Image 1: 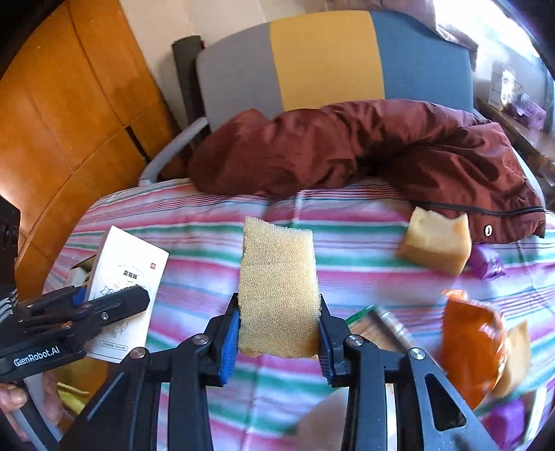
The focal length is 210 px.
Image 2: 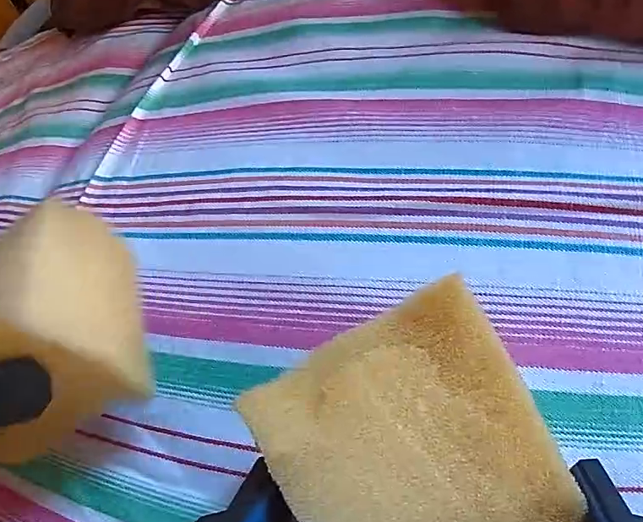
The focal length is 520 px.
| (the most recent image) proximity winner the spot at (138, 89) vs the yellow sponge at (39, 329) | the yellow sponge at (39, 329) |
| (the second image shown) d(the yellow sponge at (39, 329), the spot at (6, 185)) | 8.4 in |
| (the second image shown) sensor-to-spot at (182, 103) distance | 9.7 in |
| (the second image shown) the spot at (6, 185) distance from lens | 11.1 in |
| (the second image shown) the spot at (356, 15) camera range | 9.7 in |
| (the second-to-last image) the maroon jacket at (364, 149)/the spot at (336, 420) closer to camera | the spot at (336, 420) |
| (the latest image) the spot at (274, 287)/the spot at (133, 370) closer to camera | the spot at (133, 370) |
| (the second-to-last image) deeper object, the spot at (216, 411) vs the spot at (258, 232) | the spot at (216, 411) |
